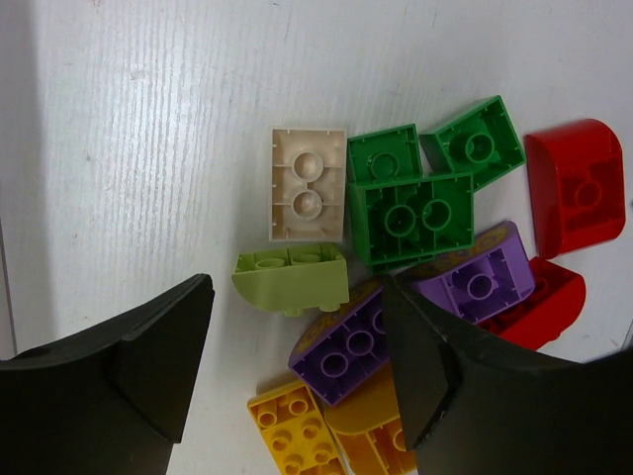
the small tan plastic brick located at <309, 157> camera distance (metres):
0.161
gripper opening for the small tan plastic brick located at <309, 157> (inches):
1.2
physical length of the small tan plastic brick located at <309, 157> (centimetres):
4.5
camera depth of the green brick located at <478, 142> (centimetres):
16.9
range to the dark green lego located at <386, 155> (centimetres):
17.5
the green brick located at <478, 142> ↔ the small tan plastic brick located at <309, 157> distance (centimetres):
7.5
